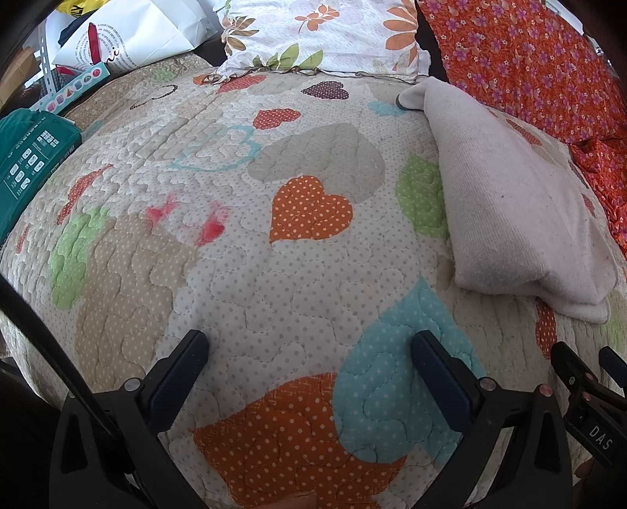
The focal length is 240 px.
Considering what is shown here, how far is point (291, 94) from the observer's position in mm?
290

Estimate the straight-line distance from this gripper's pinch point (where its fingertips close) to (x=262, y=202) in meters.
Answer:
0.086

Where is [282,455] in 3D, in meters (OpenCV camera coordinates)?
(-0.012, 0.084, 0.079)

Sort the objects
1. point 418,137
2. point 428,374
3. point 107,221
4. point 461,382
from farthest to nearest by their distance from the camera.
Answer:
point 418,137 > point 107,221 > point 428,374 > point 461,382

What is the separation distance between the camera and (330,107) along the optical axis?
0.853 ft

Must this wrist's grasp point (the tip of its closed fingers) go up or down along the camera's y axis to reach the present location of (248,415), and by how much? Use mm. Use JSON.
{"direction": "down", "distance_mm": 33}

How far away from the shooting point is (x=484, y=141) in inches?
4.37

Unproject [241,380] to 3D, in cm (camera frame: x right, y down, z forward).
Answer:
(-3.1, 5.4, 9.7)

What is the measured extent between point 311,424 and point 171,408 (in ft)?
0.191

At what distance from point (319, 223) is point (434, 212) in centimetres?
8.3

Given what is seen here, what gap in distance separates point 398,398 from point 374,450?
0.087 feet

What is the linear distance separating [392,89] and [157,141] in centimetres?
35.6

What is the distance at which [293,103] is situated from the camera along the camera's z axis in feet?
0.888

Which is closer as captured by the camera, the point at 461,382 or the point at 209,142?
the point at 461,382

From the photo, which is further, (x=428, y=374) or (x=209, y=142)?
(x=209, y=142)

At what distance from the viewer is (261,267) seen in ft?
0.423

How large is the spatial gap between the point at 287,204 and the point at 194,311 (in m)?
0.089

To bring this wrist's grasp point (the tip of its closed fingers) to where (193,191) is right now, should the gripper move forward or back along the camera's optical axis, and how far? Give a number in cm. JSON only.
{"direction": "forward", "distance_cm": 3.8}

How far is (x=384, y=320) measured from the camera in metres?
0.112

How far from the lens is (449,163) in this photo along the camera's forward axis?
0.132 metres

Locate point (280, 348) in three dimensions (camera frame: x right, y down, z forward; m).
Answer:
(-0.014, 0.040, 0.106)

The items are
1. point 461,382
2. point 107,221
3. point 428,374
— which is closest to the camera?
point 461,382

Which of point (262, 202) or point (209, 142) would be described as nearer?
point (262, 202)

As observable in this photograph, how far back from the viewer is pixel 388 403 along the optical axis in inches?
3.56

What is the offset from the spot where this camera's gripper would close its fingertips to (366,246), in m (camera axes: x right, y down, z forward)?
(0.033, -0.044, 0.006)

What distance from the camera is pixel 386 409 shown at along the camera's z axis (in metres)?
0.089

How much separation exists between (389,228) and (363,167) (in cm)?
6.8
